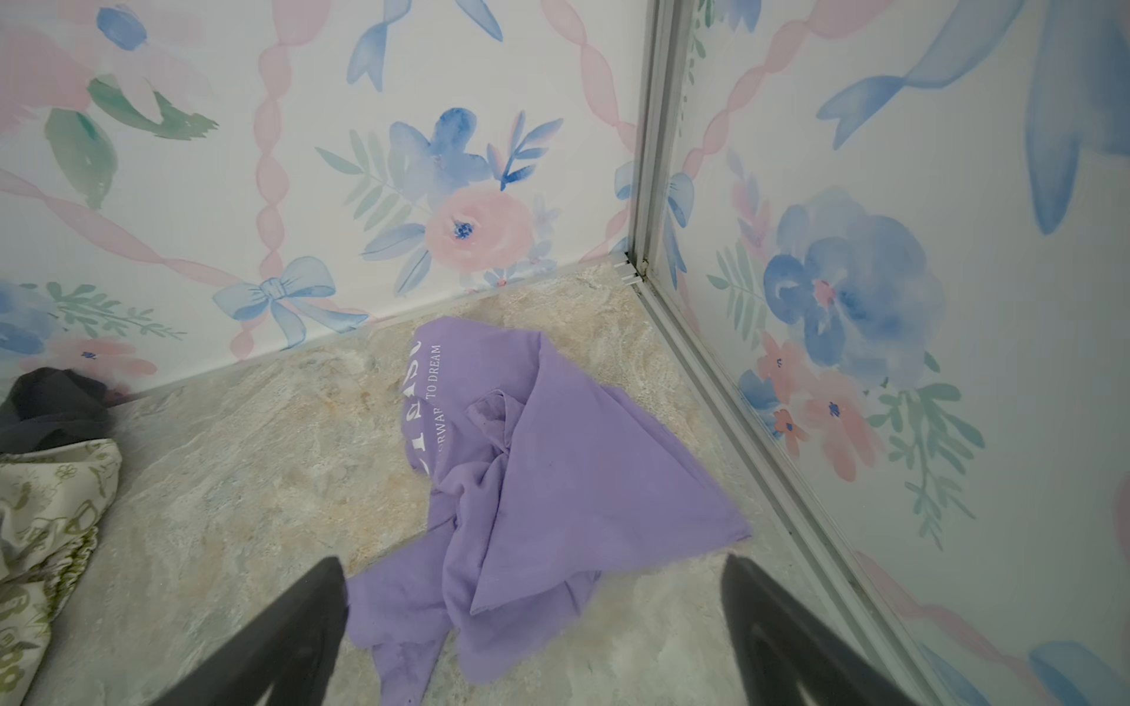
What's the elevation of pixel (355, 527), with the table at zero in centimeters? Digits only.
0.0

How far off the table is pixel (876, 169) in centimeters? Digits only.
23.1

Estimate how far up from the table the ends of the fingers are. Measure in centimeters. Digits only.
28.3

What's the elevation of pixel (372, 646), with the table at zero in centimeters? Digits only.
0.0

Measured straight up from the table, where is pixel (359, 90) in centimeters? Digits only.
25.2

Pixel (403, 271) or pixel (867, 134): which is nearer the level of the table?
pixel (403, 271)

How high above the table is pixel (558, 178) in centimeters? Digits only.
11.7

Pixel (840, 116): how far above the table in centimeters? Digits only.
24.7

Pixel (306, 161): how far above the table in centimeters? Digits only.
20.4

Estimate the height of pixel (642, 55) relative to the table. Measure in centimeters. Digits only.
22.8

